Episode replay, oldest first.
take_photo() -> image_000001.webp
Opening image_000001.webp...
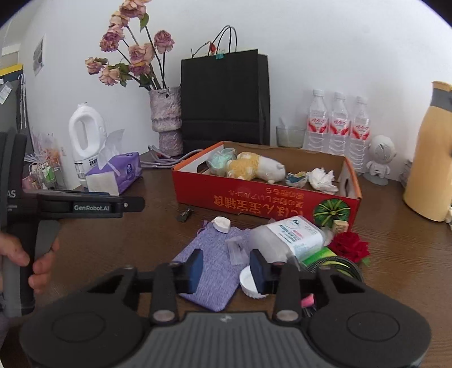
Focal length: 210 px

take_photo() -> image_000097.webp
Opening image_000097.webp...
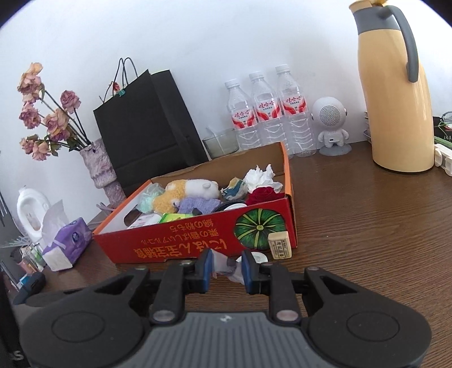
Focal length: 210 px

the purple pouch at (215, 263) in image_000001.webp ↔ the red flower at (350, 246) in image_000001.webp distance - 17.7 centimeters.
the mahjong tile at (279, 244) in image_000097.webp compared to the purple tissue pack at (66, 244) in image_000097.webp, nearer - The mahjong tile.
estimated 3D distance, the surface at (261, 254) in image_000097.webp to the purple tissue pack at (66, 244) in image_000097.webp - 44.4 centimeters.
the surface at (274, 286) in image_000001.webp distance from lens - 8.9 centimeters.
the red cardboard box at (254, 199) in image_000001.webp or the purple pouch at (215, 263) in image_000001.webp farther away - The red cardboard box.
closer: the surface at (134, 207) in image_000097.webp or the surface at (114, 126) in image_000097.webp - The surface at (134, 207) in image_000097.webp.
